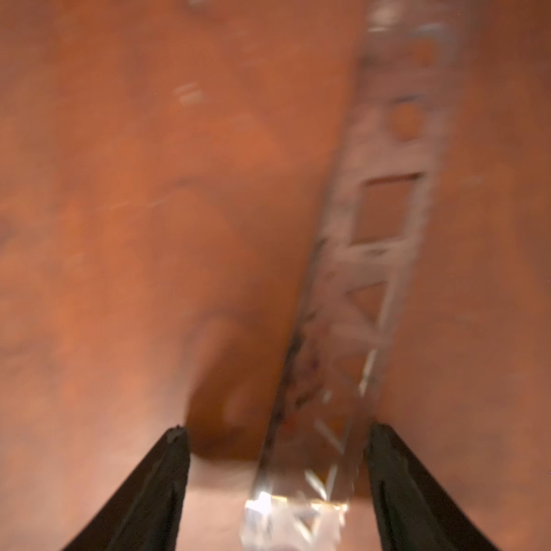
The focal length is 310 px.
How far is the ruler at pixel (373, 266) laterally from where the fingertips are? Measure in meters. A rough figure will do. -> 0.03m right
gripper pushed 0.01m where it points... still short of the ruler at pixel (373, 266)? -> yes
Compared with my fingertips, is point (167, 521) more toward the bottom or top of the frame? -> bottom
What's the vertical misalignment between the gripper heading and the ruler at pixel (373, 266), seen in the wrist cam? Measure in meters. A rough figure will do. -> 0.05m up
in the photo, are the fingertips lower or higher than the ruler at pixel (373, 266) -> lower
